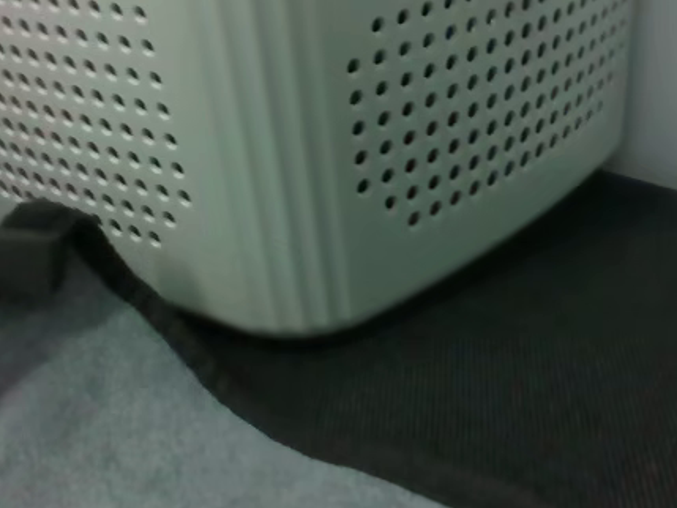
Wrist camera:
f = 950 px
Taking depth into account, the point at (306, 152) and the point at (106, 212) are 9.1cm apart.
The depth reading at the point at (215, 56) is 27.0cm.
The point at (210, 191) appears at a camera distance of 29.9cm.
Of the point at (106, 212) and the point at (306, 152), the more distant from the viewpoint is the point at (106, 212).
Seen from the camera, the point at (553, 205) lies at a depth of 38.4cm.
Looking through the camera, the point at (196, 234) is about 31.3cm away.
